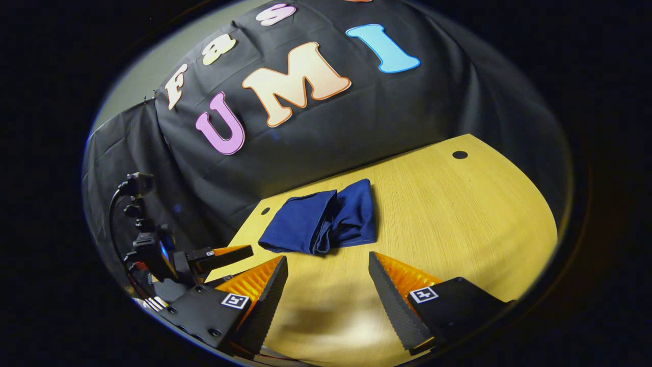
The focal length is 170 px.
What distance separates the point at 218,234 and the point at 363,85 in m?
1.366

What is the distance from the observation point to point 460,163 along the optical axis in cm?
39.0

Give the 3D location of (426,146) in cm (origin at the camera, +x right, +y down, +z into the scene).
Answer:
(41.0, -19.1, 55.7)

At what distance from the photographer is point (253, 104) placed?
1.791 ft

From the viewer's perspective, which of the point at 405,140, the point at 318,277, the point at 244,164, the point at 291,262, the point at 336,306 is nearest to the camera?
the point at 336,306

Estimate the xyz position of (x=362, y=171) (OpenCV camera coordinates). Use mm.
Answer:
(149, -74, 641)

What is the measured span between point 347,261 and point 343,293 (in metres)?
0.085

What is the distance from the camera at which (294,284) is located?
1.025 ft

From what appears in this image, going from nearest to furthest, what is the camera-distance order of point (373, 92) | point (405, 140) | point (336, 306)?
point (336, 306) → point (373, 92) → point (405, 140)

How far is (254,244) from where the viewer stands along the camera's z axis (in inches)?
21.37

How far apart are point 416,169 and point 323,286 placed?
477 mm

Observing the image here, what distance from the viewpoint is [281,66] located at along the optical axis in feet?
1.462

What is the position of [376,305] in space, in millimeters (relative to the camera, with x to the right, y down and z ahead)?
(87, 230, 202)

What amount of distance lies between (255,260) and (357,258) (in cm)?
34.3

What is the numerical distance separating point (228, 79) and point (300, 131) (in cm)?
47.9

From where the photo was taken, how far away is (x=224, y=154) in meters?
0.694

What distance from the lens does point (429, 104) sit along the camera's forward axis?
0.443m

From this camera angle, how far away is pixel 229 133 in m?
0.624

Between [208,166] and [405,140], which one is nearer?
[405,140]

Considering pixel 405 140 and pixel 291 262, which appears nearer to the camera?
pixel 291 262

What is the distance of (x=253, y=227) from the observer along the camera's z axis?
0.668m

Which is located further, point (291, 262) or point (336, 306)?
point (291, 262)

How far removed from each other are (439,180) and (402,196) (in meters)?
0.131
